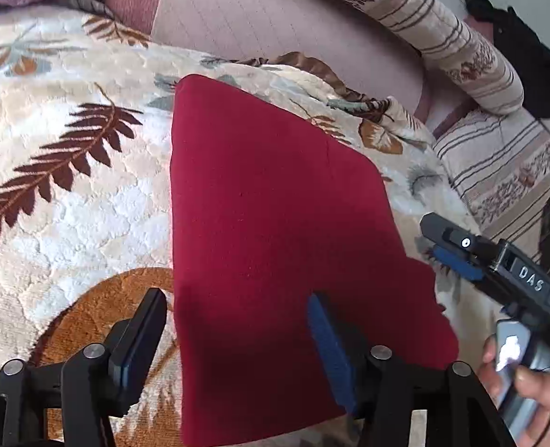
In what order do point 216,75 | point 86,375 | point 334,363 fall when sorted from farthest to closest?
1. point 216,75
2. point 334,363
3. point 86,375

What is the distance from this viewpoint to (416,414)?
7.61 inches

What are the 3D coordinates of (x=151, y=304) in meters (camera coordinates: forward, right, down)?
(0.097, -0.045, 0.030)

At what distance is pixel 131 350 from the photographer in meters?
0.073

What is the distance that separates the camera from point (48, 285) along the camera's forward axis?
122mm

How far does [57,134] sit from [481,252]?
0.317m

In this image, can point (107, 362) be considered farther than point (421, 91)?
No

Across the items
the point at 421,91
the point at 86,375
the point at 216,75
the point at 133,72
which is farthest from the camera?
the point at 421,91

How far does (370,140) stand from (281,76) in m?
0.190

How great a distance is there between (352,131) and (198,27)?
311 mm

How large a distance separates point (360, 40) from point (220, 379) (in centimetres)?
61.4

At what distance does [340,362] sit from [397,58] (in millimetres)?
682

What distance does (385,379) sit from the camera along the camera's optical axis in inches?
2.63

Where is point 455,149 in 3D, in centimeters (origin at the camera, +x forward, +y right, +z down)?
(62.0, 46.1, -18.2)

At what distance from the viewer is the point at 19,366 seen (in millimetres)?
52

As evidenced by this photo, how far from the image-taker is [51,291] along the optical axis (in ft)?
0.397

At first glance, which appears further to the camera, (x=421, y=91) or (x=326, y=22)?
(x=421, y=91)

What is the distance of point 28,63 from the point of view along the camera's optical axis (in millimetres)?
198

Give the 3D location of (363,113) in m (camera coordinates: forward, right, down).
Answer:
(0.516, 0.175, -0.208)

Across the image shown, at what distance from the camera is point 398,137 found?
59.7 centimetres

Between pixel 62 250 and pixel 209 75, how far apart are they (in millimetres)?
295

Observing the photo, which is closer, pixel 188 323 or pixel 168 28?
pixel 188 323

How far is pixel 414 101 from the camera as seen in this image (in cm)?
63.1
